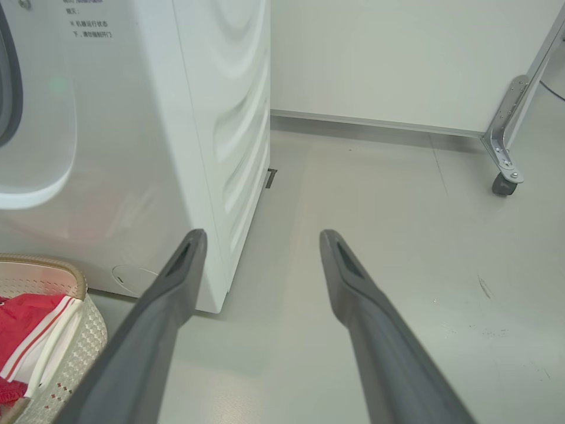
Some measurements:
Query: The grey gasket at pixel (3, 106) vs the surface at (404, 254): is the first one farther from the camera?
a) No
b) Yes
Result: a
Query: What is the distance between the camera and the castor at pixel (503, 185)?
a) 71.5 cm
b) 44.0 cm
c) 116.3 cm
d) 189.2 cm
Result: a
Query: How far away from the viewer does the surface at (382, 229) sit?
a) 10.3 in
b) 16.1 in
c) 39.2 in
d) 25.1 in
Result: d
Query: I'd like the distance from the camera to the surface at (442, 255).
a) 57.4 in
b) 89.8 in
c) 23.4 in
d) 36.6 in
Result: c
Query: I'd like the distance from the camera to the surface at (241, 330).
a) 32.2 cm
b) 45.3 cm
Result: b
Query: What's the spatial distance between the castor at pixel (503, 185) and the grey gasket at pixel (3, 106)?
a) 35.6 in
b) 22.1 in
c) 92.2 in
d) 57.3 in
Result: a
